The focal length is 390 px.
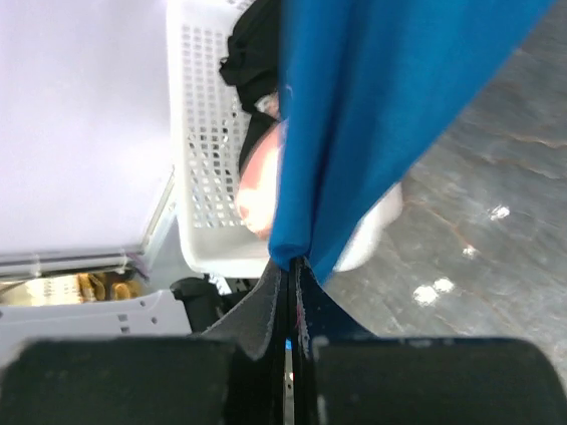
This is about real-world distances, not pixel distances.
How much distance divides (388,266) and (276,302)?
291 mm

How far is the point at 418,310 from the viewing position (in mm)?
348

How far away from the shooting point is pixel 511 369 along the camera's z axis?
3.2 centimetres

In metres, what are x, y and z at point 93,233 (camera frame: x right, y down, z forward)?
(-0.338, 0.037, 0.707)

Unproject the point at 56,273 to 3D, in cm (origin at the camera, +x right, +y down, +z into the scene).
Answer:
(-40.0, 10.7, 70.0)

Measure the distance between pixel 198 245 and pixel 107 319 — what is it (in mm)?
145

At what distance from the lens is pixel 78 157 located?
0.576 meters

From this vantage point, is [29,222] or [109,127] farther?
[29,222]

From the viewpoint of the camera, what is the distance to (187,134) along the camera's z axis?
46.8cm

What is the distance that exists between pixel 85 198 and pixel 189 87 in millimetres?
292

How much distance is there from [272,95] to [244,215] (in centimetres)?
13.8

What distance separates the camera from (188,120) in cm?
47.1

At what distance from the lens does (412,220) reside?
352 millimetres

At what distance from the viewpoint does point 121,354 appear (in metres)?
0.034

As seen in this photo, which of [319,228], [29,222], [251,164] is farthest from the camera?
[29,222]

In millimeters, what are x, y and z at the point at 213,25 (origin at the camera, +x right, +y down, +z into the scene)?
(-87, -234, 488)

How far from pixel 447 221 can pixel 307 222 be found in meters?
0.222

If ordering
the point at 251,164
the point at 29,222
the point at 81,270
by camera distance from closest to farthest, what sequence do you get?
the point at 251,164 < the point at 29,222 < the point at 81,270

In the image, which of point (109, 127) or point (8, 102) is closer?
point (8, 102)

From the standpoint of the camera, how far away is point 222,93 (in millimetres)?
491

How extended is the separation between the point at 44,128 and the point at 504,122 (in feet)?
1.750

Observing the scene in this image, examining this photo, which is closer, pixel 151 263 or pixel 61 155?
pixel 61 155

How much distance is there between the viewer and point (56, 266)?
2.267ft
